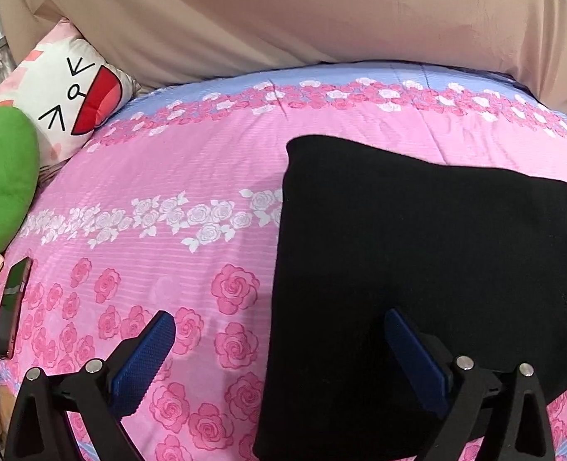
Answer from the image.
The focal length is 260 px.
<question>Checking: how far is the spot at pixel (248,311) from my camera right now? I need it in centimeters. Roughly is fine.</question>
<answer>About 16 cm.</answer>
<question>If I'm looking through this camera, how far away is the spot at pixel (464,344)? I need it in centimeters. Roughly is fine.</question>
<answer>About 9 cm.</answer>
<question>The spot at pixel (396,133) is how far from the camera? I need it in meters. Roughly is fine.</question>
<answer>About 0.27 m.</answer>
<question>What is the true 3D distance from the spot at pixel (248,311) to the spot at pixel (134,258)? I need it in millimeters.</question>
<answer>About 126 mm.</answer>
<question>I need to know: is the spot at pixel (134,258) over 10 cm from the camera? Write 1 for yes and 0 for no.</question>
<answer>1</answer>
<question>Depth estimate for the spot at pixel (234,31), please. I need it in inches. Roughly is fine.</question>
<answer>About 14 in.</answer>
